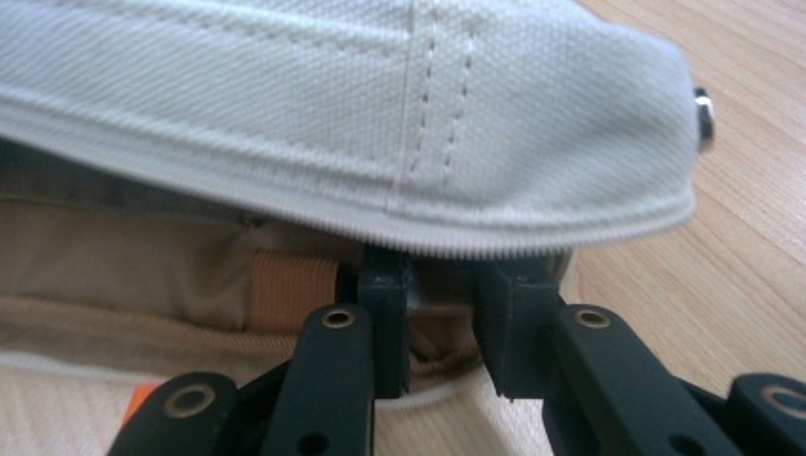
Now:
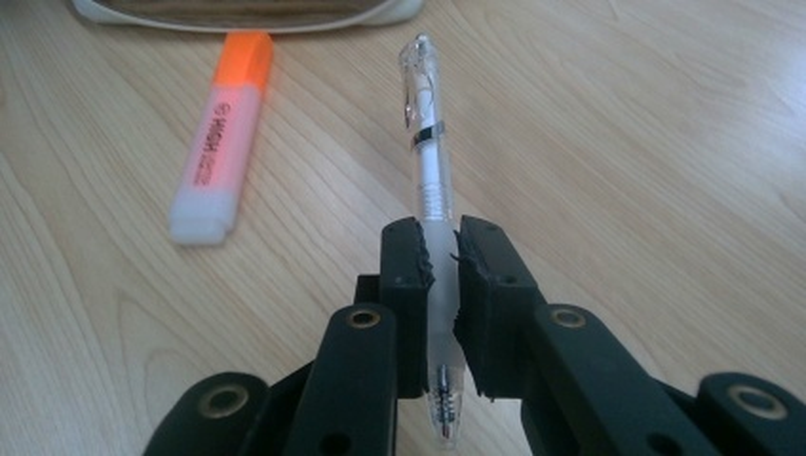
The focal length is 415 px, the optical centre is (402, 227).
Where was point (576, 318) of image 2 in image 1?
on the gripper
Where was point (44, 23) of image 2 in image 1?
out of view
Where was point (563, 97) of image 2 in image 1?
out of view
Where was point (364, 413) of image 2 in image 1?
on the gripper
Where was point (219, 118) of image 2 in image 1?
out of view
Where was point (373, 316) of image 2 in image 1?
on the gripper
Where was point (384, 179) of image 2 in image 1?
out of view
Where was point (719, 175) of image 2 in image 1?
out of view
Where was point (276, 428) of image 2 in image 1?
on the gripper
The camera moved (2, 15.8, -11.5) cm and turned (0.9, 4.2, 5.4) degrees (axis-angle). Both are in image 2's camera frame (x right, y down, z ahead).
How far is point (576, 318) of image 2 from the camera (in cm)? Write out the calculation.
In image 1: it moves with the camera, so can't triangulate
Depth by eye: about 6.9 cm
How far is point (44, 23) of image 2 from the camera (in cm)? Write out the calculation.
In image 1: out of view, so can't triangulate
Depth by eye: about 23.8 cm
